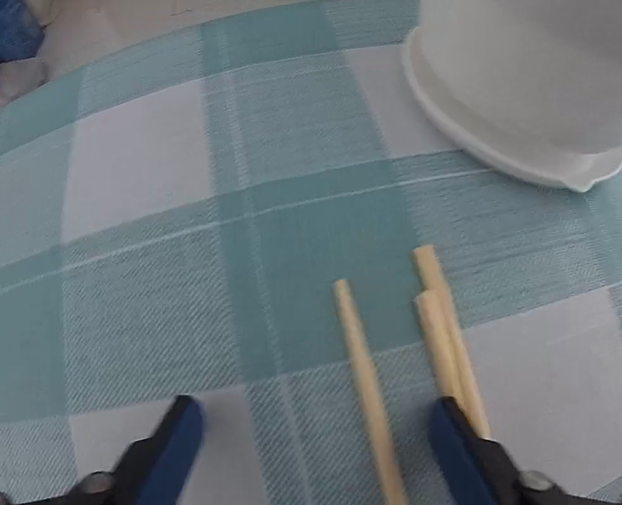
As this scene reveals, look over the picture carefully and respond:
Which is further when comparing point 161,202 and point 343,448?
point 161,202

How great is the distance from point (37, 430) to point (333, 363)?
117mm

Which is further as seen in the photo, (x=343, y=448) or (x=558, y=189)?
(x=558, y=189)

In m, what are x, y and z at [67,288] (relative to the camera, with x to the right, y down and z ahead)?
(-0.097, 0.011, 0.134)

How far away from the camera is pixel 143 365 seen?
122 mm

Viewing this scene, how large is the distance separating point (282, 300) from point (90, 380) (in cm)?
7.7

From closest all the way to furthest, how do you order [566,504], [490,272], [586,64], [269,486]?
[566,504], [586,64], [269,486], [490,272]

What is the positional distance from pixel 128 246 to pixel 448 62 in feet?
0.448

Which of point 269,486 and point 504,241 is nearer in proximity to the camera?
point 269,486

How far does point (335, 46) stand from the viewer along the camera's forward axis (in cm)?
17.9

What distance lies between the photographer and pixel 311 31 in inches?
7.27

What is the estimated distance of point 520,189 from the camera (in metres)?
0.142

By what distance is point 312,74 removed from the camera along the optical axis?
0.561ft

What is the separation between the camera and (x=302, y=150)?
6.04 inches

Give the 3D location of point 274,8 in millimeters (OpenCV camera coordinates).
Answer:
(-21, -143, 196)

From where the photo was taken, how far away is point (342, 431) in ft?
0.366

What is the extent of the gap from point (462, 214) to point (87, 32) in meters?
1.228

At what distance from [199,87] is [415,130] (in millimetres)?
102

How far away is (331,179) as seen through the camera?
0.147 metres

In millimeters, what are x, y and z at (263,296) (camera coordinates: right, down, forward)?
(-16, 15, 130)

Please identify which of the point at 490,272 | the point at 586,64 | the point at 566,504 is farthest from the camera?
the point at 490,272

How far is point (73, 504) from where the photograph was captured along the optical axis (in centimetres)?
5.5

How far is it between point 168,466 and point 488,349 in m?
0.104
